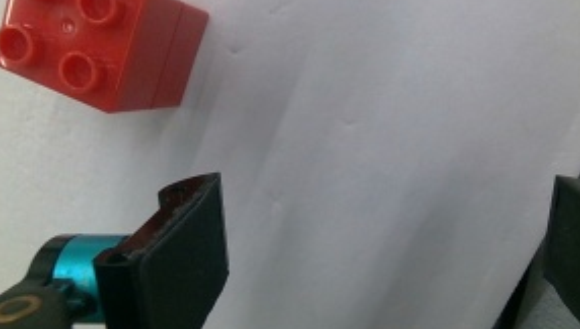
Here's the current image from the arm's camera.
The camera sees the red brick @ 96,25 at a depth of 10.4 centimetres.
The point at 43,202 appears at a camera distance of 16.3 centimetres.
Judging by eye, the point at 455,94 is 12.8 centimetres from the camera.
